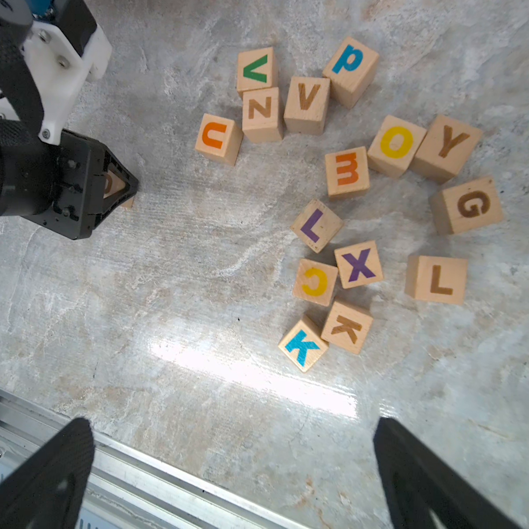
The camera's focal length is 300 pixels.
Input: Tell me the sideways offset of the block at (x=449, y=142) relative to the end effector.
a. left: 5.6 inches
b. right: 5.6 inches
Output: b
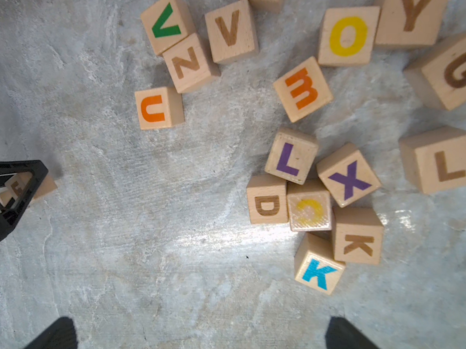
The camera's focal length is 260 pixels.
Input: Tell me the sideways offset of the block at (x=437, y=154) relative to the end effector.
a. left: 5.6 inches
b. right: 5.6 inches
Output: b
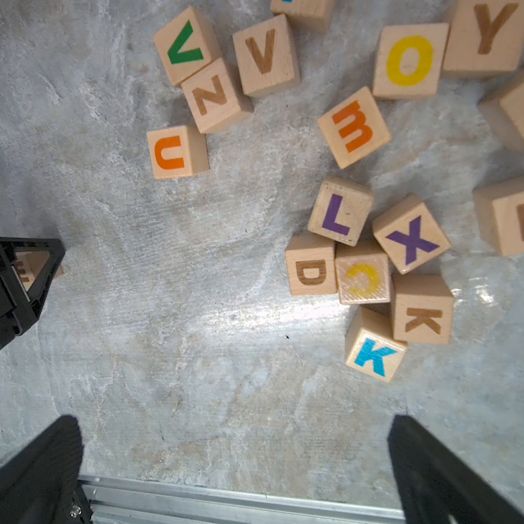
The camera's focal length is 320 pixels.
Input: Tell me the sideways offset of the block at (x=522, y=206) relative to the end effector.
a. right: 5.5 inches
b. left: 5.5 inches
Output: a
